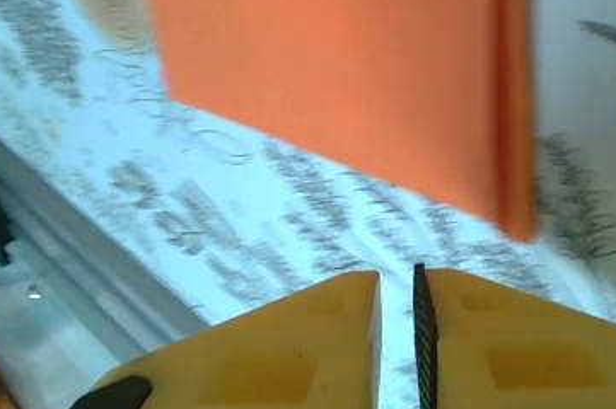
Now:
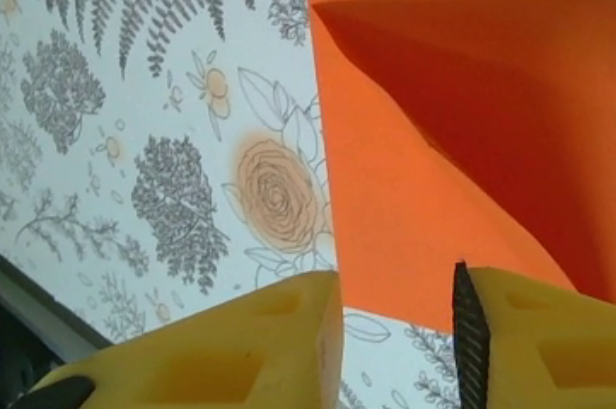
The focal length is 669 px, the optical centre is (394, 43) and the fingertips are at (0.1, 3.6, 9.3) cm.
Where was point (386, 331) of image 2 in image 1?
[247, 152]
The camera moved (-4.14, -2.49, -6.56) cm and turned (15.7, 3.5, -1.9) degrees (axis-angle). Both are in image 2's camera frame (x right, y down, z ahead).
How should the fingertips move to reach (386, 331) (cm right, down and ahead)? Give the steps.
Same point in image 1: (247, 152)
Lens distortion: small
With the camera's turn undone = (247, 152) rotated by (-15.7, -3.5, 1.9) degrees = (181, 352)
Shift in x = 181 − 386 = -205 px
Pixels from centre = 181 − 394 = -213 px
Depth = (focal length × move right − pixels from centre × move ahead) / shift = (669 × (-4.14) − (-213) × (-6.56)) / (-205) = (-2769.66 − 1397.28) / (-205) = -4166.94 / (-205) = 20.3 cm
Right of the camera = (x − centre x) × depth / focal length = (386 − 394) × 20.3 / 669 = -0.2 cm
Down from the camera = (y − centre y) × depth / focal length = (331 − 43) × 20.3 / 669 = 8.7 cm
Offset = (right, down, depth) − fingertips = (-0.2, 8.7, 20.3) − (0.1, 3.6, 9.3) = (-0.3, 5.1, 11.0) cm
Between the fingers? no
